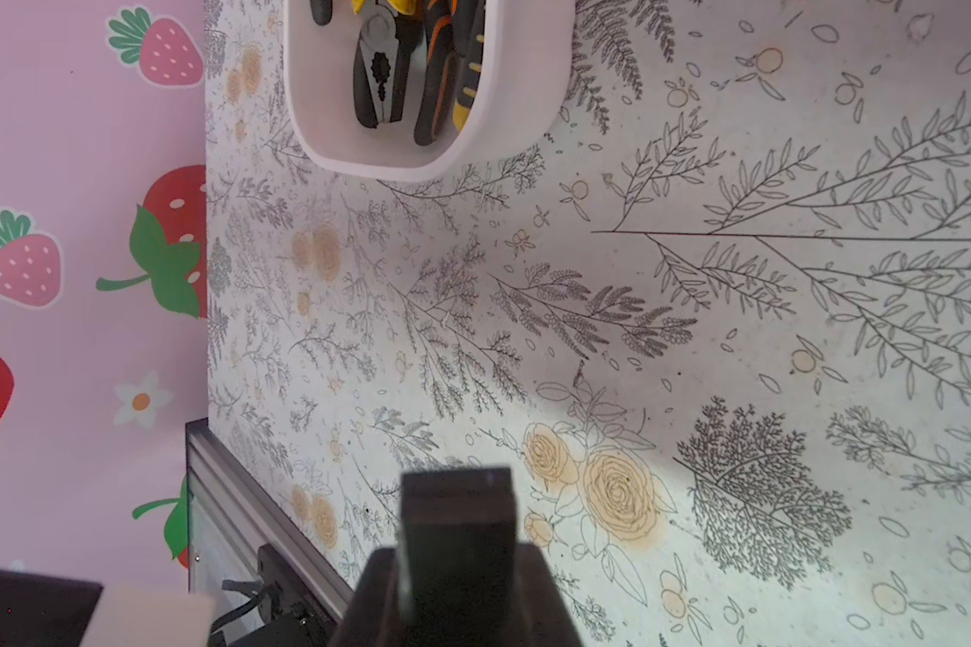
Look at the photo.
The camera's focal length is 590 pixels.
In the picture from the camera on the wrist, what's the up/down difference between the box at (538, 6) and the gripper's direction line?
(A) 64 millimetres up
(B) 64 millimetres down
(A) 64 millimetres up

how far till the fingertips are even with the box at (538, 6)
(A) 387 millimetres
(B) 827 millimetres
(C) 1770 millimetres
(D) 181 millimetres
(D) 181 millimetres

